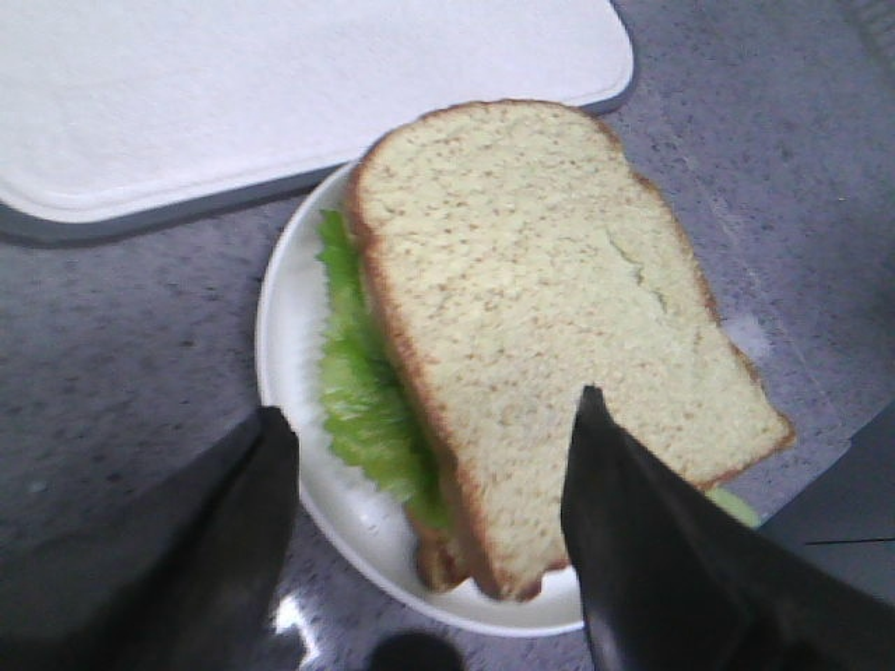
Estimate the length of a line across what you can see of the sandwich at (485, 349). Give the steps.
Actual size ≈ 13.4 cm
Opposite edges: (333, 441), (682, 232)
Size in pixels = √((682 − 333)² + (441 − 232)²) = 407 px
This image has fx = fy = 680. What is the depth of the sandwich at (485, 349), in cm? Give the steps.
Depth = focal length × actual size ÷ size in pixels = 680 × 13.4 ÷ 407 = 22.4 cm
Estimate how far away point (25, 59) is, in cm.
22.3
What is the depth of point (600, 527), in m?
0.104
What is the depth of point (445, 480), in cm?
19.4
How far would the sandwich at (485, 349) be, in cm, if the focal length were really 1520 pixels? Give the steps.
Depth = focal length × actual size ÷ size in pixels = 1520 × 13.4 ÷ 407 = 50.0 cm
